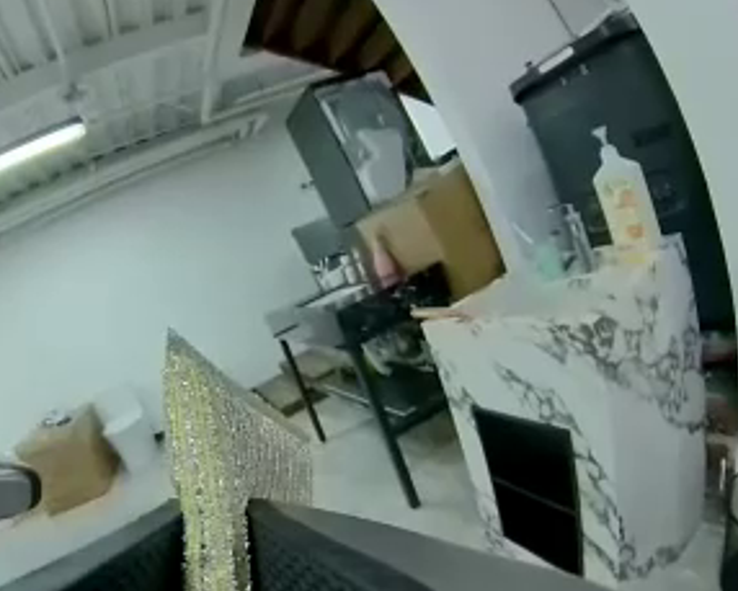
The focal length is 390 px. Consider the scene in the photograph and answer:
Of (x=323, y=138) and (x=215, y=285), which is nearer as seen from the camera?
(x=323, y=138)

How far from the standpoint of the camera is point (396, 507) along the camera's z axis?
1.55 meters

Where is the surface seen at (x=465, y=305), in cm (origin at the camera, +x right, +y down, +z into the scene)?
(25.5, 2.6, 107.8)

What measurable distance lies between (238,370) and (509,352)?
324.8 centimetres

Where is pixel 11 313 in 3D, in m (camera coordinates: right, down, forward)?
(-3.242, 0.157, 2.603)

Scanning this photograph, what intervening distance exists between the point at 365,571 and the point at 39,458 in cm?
339.4

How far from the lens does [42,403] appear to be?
2685 millimetres

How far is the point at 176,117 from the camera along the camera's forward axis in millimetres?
3333

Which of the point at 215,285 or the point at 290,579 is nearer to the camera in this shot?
the point at 290,579

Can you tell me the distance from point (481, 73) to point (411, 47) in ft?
1.01

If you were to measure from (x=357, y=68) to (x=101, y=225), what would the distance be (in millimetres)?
2745

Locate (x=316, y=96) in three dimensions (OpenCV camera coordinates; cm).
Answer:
(-26.3, -120.8, 225.4)

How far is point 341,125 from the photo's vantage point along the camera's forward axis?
2.30 m

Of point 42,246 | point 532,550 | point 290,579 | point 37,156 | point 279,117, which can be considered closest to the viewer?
point 290,579

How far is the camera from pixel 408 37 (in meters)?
1.49

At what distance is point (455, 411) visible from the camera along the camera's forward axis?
1.07m

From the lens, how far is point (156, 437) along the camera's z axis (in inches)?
123.20

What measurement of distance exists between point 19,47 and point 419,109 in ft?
10.51

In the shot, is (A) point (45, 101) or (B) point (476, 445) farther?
(A) point (45, 101)

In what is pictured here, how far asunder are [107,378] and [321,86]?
307.8 cm

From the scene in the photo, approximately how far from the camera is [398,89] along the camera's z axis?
3.34 m

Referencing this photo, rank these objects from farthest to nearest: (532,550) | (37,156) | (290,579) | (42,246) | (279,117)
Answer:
(279,117), (42,246), (37,156), (532,550), (290,579)

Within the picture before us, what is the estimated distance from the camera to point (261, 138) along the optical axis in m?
4.00
